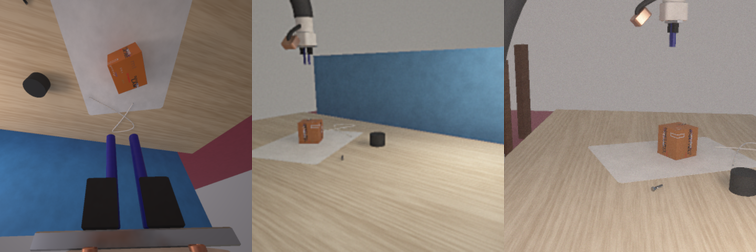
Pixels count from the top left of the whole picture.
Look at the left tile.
Question: For this frame, decide whether the end effector is aligned with the box to within 0.02 m. Answer yes or no.
Answer: no

Question: How far left/right must the TCP travel to sit in line with the cylinder? Answer in a sentence.
Answer: With respect to the gripper tips, the lateral displacement of the cylinder is 0.213 m left.

Question: Is the cylinder still farther away than 0.1 m along the line the tool tip is pointing? Answer yes or no.
Answer: yes

Question: What forward distance along the gripper's pointing direction separates the fingertips from the box? Answer in a sentence.
Answer: The forward distance from the fingertips along the gripper's axis to the box is 0.214 m.

